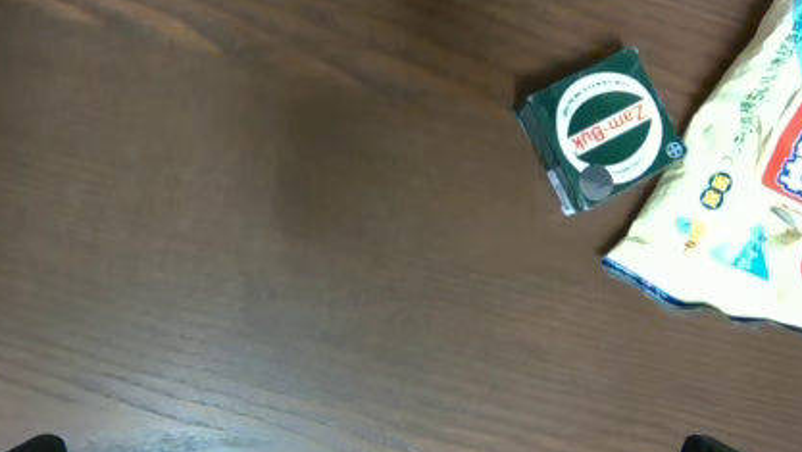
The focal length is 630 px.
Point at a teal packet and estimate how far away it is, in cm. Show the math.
Pixel: (595, 118)
Endpoints: (542, 160), (659, 102)
Apparent size = sqrt((659 - 542)^2 + (160 - 102)^2) = 131 px
True size: about 6.7 cm
Distance from the camera = focal length * true size / apparent size = 630 * 6.7 / 131 = 32.2 cm
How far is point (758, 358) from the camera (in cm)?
33.4
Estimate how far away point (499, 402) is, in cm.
31.7
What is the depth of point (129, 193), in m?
0.303
